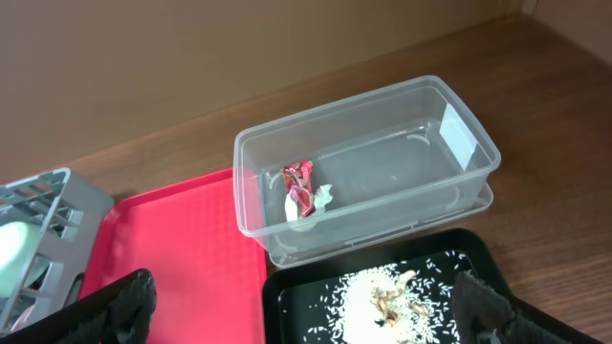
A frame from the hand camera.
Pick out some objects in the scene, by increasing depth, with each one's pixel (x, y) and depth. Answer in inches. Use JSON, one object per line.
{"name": "black tray", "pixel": [290, 295], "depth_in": 15.9}
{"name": "red tray", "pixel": [209, 277], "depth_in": 17.6}
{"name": "clear plastic bin", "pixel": [401, 159], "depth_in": 19.4}
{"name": "red candy wrapper", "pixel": [297, 176], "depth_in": 19.7}
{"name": "gray dish rack", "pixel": [69, 210], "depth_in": 19.7}

